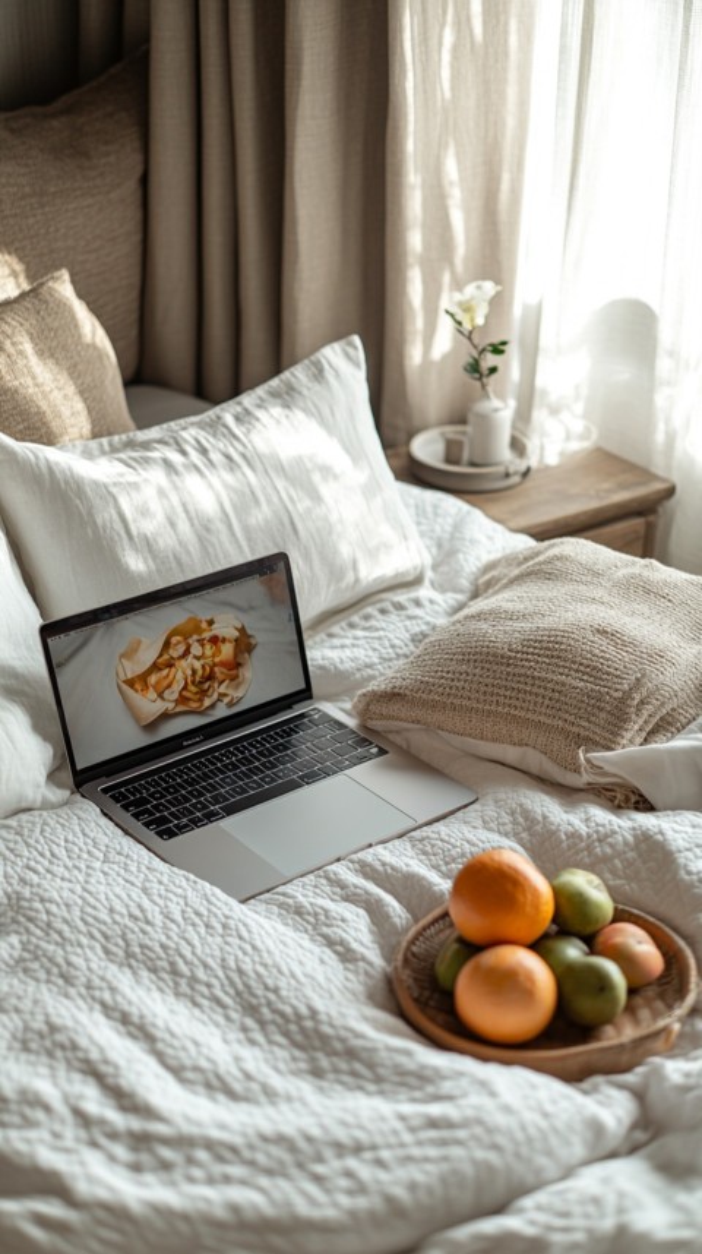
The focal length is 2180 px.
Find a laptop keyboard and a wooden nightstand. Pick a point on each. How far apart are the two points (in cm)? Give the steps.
Laptop keyboard: at (243, 773), depth ≈ 208.4 cm
Wooden nightstand: at (574, 501), depth ≈ 275.3 cm
Gap in the image plane ≈ 48.7 cm
Depth gap = 275.3 − 208.4 = 66.9 cm
Distance = √(gap in the image plane² + depth gap²) = √(48.7² + 66.9²) = 82.7 cm
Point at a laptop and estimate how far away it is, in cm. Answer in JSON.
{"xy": [225, 735], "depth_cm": 214.7}
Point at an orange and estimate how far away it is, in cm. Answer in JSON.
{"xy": [500, 899], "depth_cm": 174.0}
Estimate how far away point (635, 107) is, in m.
2.63
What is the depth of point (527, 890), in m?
1.74
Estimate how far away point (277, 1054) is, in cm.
171.6
